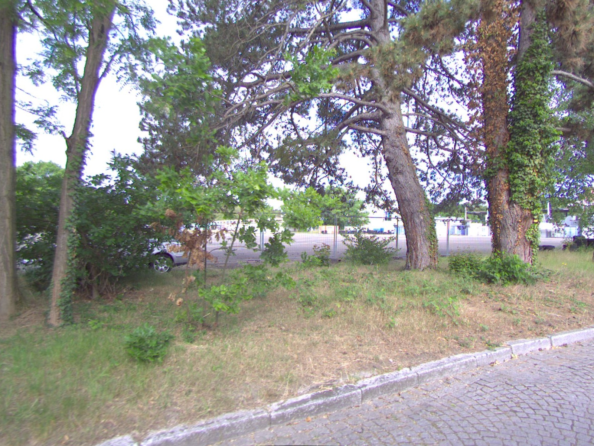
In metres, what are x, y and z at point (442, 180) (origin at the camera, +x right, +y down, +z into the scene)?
(5.90, -1.64, 14.82)

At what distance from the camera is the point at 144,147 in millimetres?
8568

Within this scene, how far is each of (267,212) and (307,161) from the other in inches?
468

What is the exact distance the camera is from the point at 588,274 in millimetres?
9108

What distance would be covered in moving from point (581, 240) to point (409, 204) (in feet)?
55.6

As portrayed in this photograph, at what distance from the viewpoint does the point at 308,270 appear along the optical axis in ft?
32.1

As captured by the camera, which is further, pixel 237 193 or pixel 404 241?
pixel 404 241

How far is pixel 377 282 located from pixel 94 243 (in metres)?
5.62

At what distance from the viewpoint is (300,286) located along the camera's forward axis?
687cm

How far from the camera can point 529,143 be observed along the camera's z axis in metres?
8.09

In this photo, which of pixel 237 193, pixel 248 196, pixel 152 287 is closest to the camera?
pixel 248 196

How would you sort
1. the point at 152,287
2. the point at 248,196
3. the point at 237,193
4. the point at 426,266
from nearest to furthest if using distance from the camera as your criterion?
the point at 248,196, the point at 237,193, the point at 152,287, the point at 426,266

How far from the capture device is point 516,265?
26.1ft

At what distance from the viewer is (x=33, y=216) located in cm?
625

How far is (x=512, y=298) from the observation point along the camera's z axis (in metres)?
6.50

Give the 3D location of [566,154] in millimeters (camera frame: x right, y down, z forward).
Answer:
(11542, -2800, 15649)

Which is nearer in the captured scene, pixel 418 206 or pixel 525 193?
pixel 525 193

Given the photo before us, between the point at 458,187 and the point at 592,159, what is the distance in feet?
20.0

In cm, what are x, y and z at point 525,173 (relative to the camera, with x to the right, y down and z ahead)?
(514, -107, 821)

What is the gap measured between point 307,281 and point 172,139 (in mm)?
3791

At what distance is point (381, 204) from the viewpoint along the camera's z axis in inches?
641

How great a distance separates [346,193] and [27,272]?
505 inches

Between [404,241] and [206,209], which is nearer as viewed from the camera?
[206,209]
